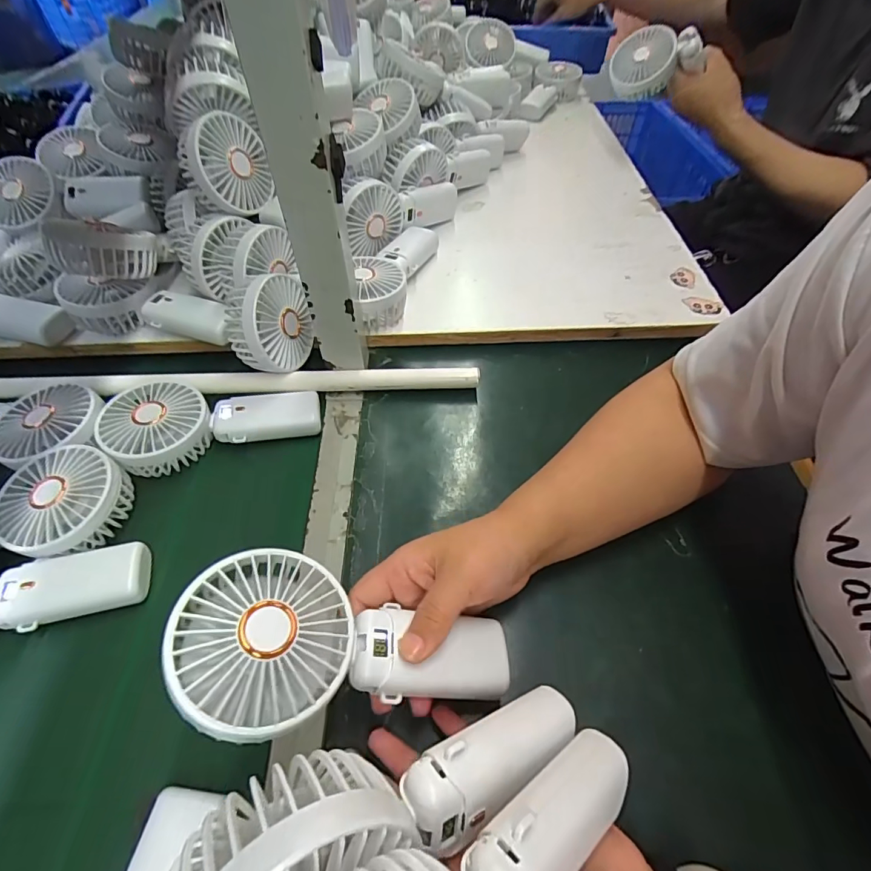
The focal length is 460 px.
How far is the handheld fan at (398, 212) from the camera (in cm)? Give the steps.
Edges: (344, 208), (456, 208)
Real size ≈ 13.5 cm
Size in the image = 456 - 344 = 112 px
Depth = focal length × real size / size in the image = 460 × 13.5 / 112 = 55.4 cm
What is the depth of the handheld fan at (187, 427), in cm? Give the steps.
Edges: (102, 451), (314, 392)
Real size ≈ 20.3 cm
Size in the image = √((314 - 102)² + (451 - 392)²) = 220 px
Depth = focal length × real size / size in the image = 460 × 20.3 / 220 = 42.4 cm
